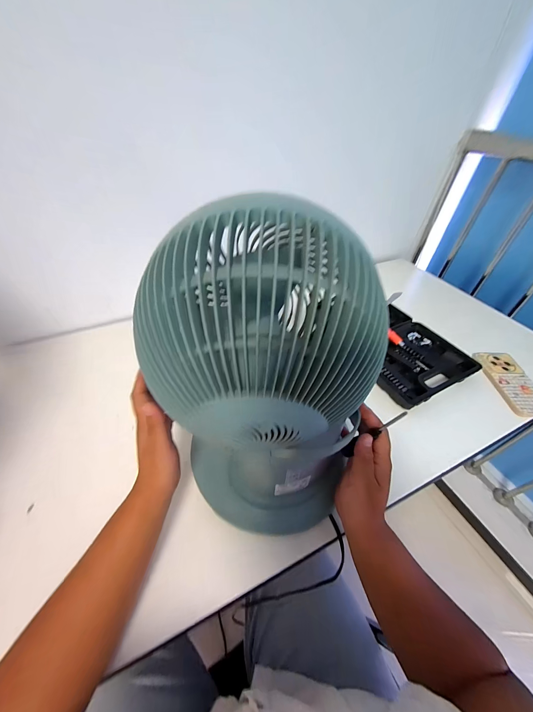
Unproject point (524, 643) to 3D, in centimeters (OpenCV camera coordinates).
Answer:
(92.1, 102.5, 93.2)

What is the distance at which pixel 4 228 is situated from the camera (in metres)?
0.511

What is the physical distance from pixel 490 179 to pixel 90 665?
123.9 cm

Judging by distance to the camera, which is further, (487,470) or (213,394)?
(487,470)

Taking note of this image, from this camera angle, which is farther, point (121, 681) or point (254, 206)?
point (121, 681)

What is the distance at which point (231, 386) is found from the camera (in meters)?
0.211

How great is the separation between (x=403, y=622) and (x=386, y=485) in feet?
0.508

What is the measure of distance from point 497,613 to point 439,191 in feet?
5.046

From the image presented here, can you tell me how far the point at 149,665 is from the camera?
0.395 metres

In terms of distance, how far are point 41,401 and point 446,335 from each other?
1176 millimetres

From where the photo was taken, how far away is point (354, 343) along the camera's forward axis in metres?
0.250

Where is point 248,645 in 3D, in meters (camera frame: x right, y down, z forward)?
(-0.031, 0.509, 0.459)

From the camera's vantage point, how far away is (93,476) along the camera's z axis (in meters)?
0.493

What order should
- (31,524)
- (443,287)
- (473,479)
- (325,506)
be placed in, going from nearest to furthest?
(325,506) < (31,524) < (443,287) < (473,479)

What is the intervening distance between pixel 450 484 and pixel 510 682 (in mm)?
1022

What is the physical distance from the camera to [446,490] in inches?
44.34

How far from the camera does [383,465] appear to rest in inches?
11.30

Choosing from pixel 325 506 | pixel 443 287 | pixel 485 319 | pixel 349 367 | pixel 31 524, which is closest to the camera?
pixel 349 367

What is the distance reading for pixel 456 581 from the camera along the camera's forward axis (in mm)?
1074

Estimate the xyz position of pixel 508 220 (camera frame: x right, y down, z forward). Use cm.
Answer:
(68.9, -38.5, 74.2)

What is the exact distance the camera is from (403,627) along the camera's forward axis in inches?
11.49

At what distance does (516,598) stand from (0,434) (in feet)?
5.383
